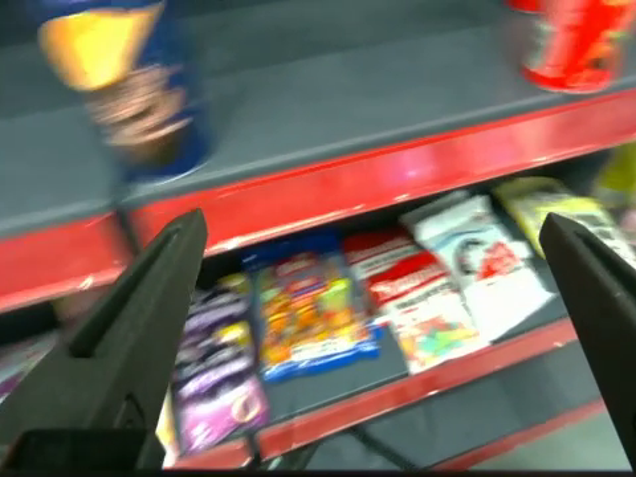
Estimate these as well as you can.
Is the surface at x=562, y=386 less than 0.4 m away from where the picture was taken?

no

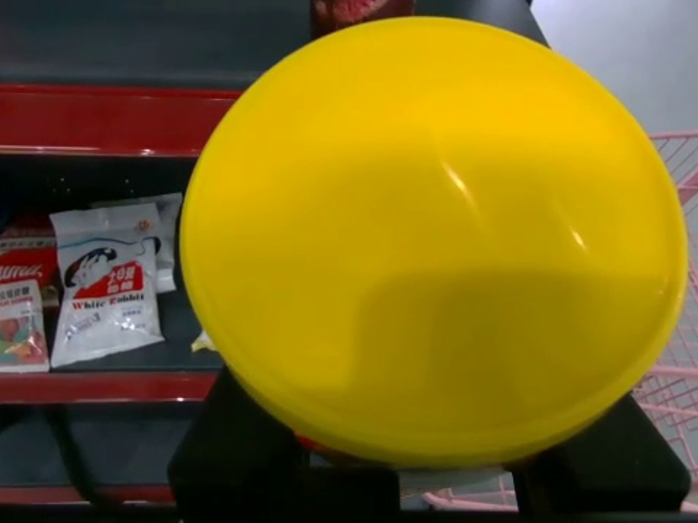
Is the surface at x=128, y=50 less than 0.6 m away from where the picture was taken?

yes

